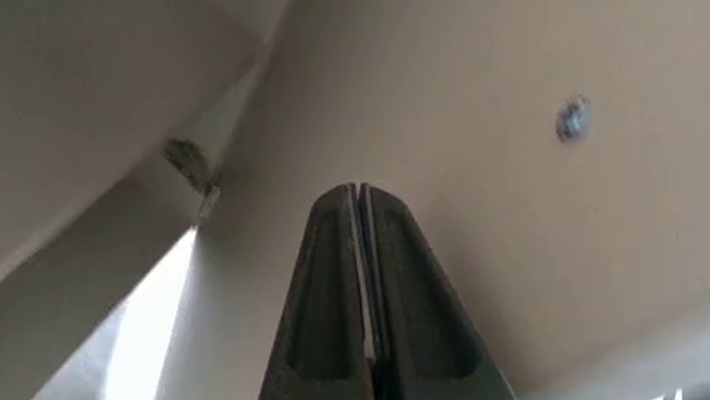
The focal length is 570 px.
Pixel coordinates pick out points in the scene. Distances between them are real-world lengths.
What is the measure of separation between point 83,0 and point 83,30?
1.21 inches

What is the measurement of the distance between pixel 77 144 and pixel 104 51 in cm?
8.8

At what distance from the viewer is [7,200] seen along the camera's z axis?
0.31m

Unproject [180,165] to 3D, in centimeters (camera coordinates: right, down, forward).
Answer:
(-18.5, -3.7, 59.6)

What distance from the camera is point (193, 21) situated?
1.519ft

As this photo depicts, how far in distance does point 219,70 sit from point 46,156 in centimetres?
15.8

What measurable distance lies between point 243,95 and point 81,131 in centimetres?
18.3

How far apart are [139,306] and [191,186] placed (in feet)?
0.68

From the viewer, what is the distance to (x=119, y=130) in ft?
1.23

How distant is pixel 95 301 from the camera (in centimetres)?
56.3

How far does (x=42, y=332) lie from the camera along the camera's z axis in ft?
1.70

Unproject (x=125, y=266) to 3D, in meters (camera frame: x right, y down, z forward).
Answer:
(-0.250, 0.072, 0.601)

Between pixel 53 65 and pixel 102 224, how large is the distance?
0.27m

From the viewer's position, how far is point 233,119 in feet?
1.77

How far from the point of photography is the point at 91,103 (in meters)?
0.37

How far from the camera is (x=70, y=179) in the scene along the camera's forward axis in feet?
1.10

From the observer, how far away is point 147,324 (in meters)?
0.70

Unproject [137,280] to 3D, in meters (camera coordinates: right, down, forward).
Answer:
(-0.237, 0.087, 0.601)
